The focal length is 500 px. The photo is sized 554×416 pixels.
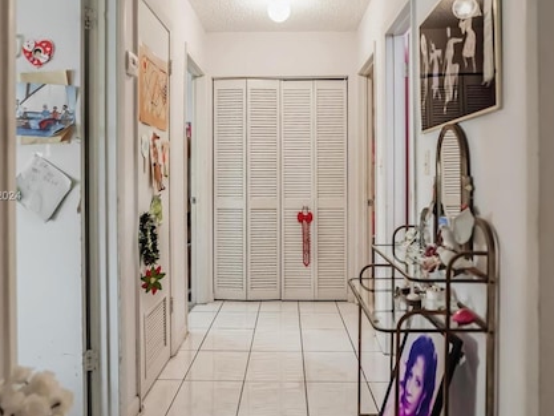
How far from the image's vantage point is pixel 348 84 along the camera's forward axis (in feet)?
15.6

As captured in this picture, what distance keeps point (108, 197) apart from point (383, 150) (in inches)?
78.0

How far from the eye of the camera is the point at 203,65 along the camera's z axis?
4673 millimetres

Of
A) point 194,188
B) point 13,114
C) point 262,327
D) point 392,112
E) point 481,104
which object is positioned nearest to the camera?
point 13,114

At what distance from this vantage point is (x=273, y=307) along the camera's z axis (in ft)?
15.4

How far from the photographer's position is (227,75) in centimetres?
476

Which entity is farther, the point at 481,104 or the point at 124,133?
the point at 124,133

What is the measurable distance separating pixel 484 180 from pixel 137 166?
5.40ft

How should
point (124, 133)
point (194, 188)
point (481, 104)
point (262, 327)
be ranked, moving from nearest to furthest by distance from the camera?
point (481, 104) < point (124, 133) < point (262, 327) < point (194, 188)

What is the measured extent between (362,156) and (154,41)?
2.44 m

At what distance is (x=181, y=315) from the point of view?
3696 mm

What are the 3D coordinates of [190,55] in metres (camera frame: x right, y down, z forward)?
(-0.70, -1.24, 4.05)

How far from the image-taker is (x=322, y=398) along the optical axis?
107 inches

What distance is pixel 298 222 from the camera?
4856 millimetres

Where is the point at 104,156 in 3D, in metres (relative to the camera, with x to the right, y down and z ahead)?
(-0.78, -0.23, 2.25)

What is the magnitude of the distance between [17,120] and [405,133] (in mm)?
2325

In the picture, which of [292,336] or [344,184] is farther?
[344,184]

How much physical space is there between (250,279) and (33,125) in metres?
3.01

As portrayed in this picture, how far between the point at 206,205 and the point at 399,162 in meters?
2.11

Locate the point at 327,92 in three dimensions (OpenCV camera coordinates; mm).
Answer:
(484, -1111, 4785)

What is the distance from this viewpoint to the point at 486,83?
1598 mm

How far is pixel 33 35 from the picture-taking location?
2.20 metres

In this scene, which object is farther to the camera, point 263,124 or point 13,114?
point 263,124
